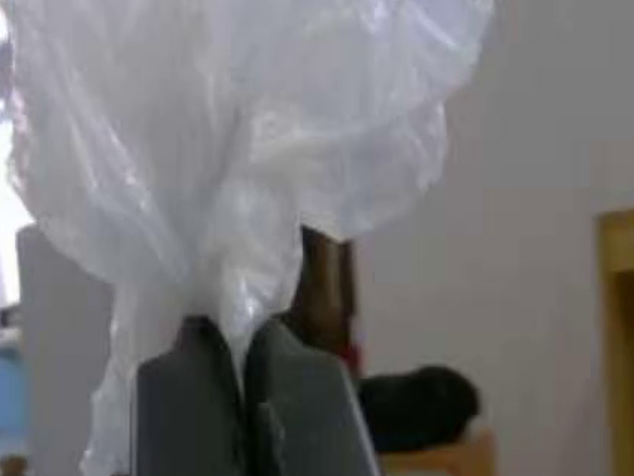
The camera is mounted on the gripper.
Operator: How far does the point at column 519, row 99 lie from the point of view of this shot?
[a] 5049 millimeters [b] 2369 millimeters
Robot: b
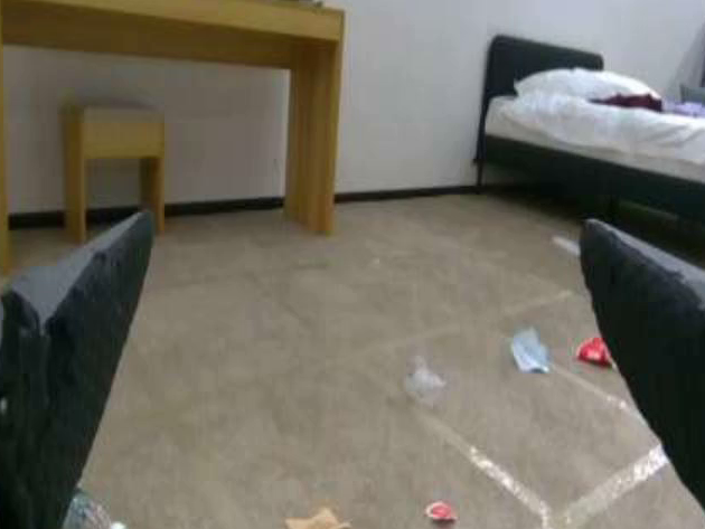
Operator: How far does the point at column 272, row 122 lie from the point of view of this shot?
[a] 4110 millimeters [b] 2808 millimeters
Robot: b
